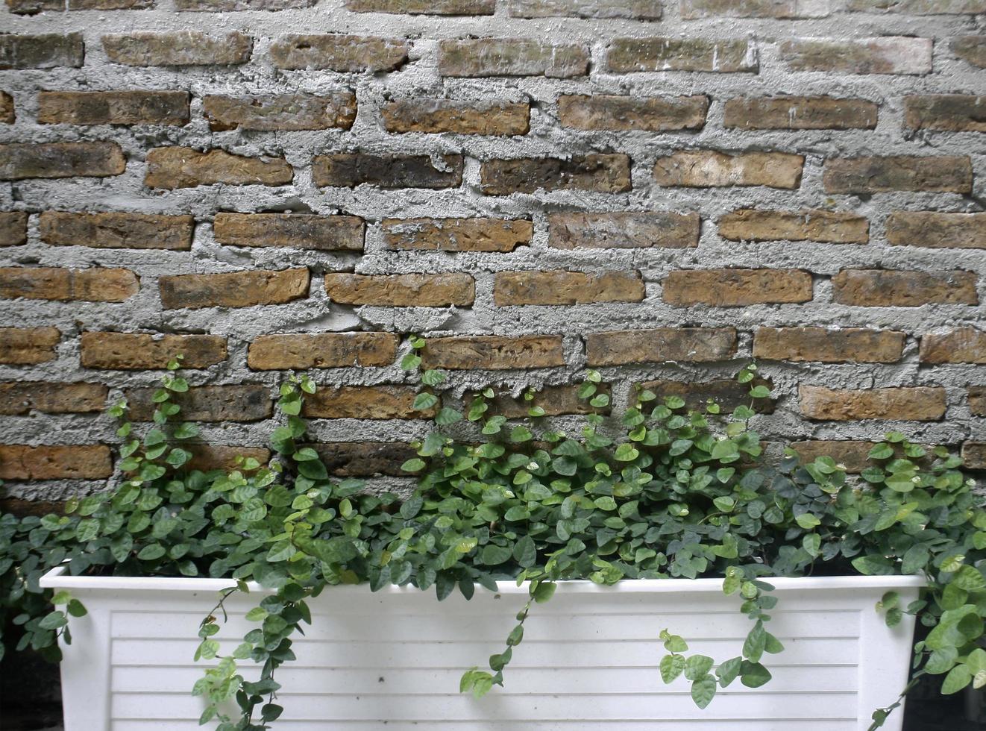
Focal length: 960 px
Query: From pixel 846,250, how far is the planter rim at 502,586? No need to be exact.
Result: About 505 millimetres.
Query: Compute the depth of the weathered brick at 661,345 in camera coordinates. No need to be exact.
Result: About 1031 millimetres.
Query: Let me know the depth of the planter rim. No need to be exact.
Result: About 913 millimetres.
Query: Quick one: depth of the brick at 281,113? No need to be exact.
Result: About 989 millimetres.
